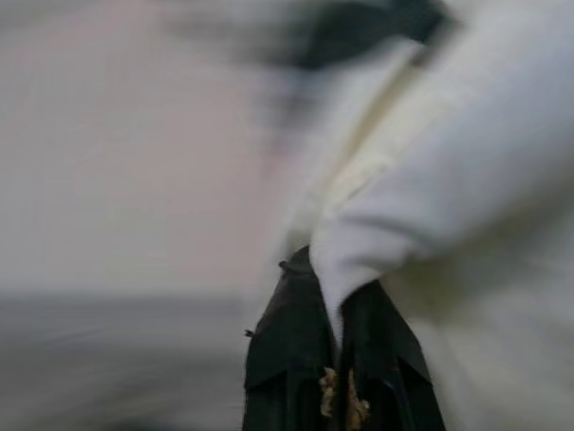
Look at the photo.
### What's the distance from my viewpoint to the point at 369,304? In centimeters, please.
It's roughly 7.4 centimeters from the lens.

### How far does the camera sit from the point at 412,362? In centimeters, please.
I'd say 6.9 centimeters.

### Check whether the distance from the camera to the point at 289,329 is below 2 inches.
No

